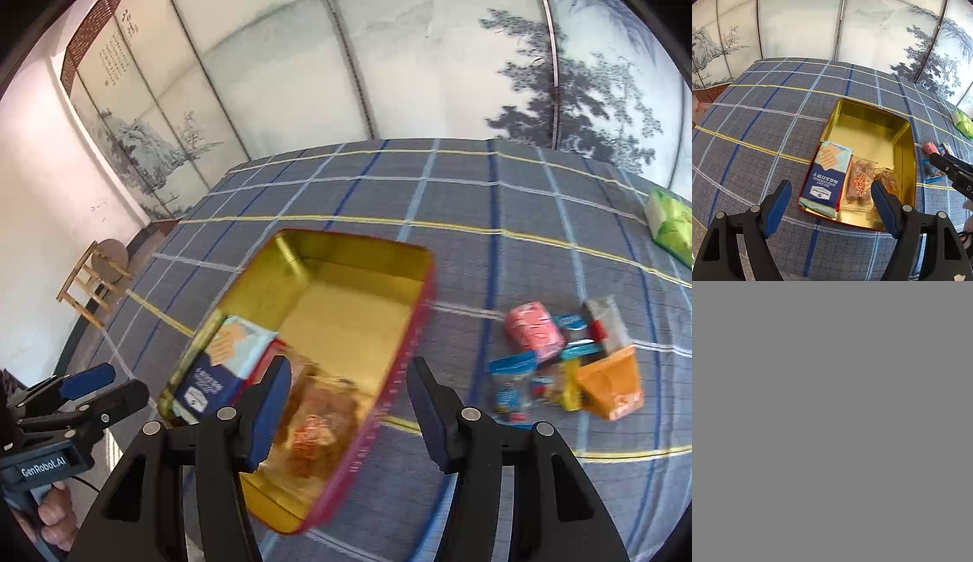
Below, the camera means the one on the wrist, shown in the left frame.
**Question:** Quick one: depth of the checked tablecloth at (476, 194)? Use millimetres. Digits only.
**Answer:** 309

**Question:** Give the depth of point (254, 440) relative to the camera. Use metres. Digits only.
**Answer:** 0.068

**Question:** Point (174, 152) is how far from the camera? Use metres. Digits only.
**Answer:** 1.024

